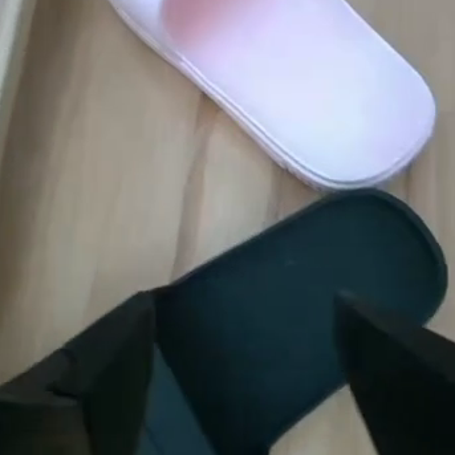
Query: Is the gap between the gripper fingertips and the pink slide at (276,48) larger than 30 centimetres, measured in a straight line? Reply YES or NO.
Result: NO
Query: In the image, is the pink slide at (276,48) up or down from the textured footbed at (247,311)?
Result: Up
